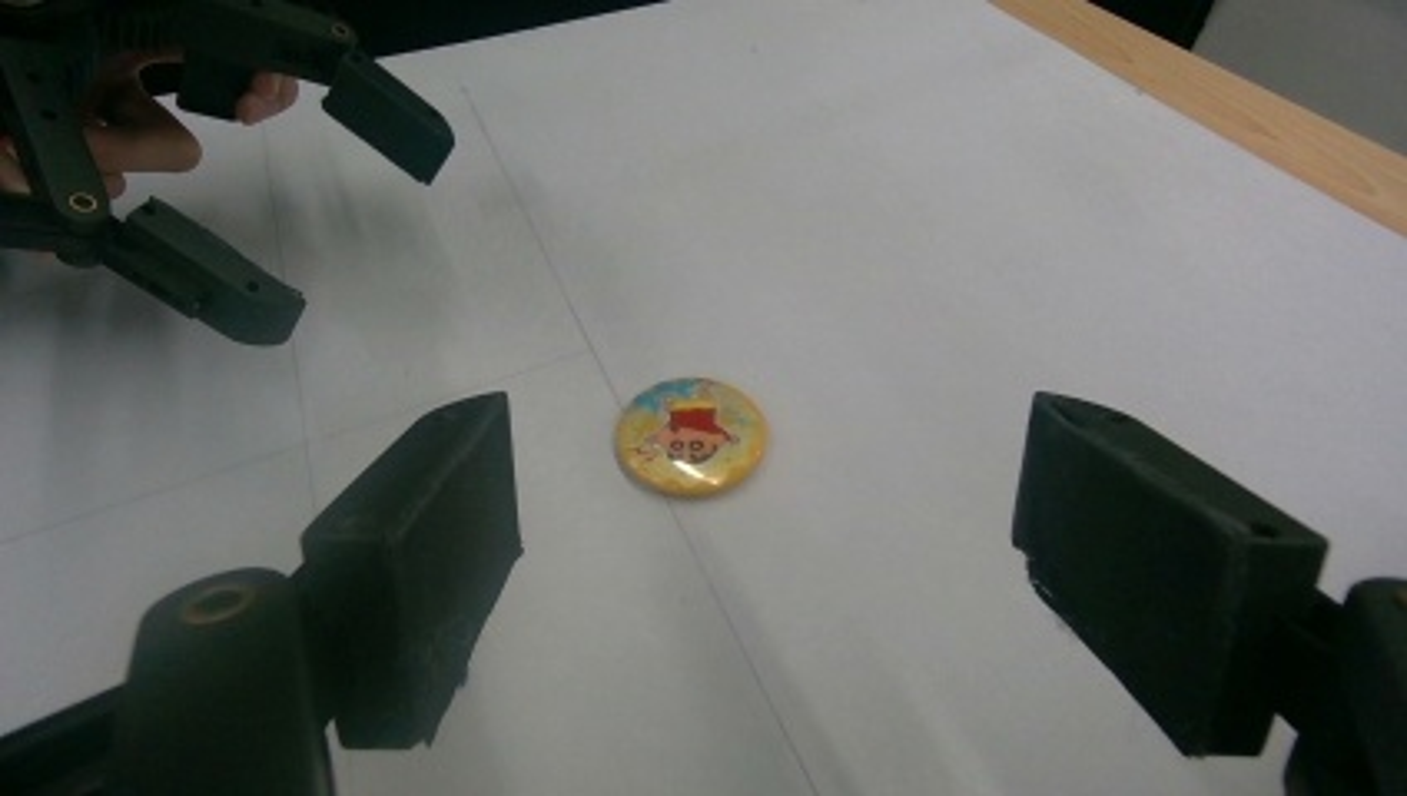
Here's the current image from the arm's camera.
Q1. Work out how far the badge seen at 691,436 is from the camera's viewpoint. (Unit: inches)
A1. approximately 8.2 inches

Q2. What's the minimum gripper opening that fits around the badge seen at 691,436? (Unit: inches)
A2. approximately 1.7 inches

